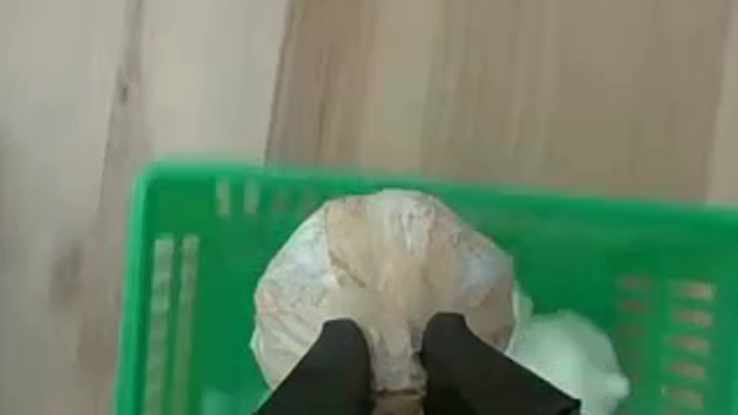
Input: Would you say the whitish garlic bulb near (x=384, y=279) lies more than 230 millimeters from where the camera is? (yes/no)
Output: no
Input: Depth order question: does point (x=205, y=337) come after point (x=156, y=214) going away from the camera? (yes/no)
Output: yes
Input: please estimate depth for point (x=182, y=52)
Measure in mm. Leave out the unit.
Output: 222
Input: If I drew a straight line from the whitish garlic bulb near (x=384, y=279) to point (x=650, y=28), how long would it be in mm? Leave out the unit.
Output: 167
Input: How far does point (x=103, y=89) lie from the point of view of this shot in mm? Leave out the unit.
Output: 218
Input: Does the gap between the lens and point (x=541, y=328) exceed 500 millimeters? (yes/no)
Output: no
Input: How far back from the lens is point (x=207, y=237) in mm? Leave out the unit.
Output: 216
